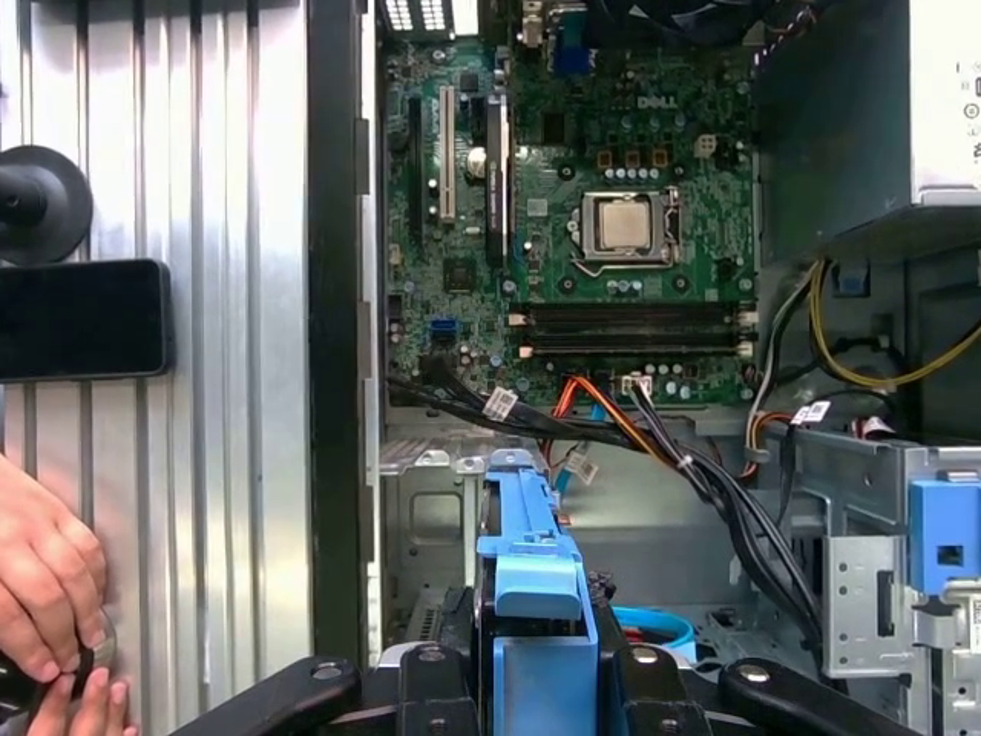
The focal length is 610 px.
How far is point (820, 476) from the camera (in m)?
0.32
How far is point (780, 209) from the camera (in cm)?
38.2
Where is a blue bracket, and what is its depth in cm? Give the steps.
Pixel: (944, 506)
Edges: (944, 482), (944, 588)
Size in pixels = 588 - 482 = 106 px
Physical size: about 4.4 cm
Depth = focal length * physical size / size in pixels = 610 * 4.4 / 106 = 25.3 cm
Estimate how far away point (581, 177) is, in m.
0.40
